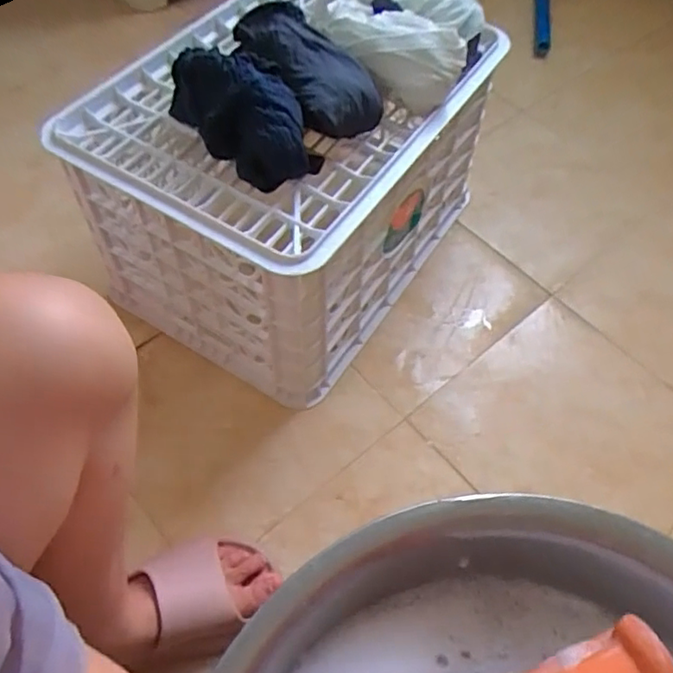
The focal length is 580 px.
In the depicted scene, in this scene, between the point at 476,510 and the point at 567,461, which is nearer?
the point at 476,510

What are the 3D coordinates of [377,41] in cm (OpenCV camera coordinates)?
(4.2, -29.3, 58.6)

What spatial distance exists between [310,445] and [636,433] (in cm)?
40.2

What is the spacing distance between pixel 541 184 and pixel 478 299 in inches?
12.33

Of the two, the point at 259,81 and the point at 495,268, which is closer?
the point at 259,81

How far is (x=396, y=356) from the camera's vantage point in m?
0.78

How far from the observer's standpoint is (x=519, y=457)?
2.276 feet

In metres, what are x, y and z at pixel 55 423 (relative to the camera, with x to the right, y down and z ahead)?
(-0.138, 0.043, 0.292)

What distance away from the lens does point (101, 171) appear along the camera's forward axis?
56.4cm

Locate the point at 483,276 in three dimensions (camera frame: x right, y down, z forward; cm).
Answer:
(21.2, -8.7, 84.1)

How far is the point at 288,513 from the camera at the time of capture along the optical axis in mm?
653

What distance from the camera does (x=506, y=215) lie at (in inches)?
34.45

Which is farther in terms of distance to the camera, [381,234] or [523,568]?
[381,234]

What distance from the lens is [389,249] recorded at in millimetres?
721

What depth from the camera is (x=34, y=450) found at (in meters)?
0.29

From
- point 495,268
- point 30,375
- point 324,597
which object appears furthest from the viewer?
point 495,268

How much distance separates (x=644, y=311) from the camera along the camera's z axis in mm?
810

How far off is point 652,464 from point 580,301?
0.24 m

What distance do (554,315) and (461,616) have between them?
438mm

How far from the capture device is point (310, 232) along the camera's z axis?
0.55m

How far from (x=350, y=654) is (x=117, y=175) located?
49.6cm

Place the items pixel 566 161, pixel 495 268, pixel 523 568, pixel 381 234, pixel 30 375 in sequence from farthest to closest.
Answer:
pixel 566 161, pixel 495 268, pixel 381 234, pixel 523 568, pixel 30 375

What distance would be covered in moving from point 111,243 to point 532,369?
1.814 ft
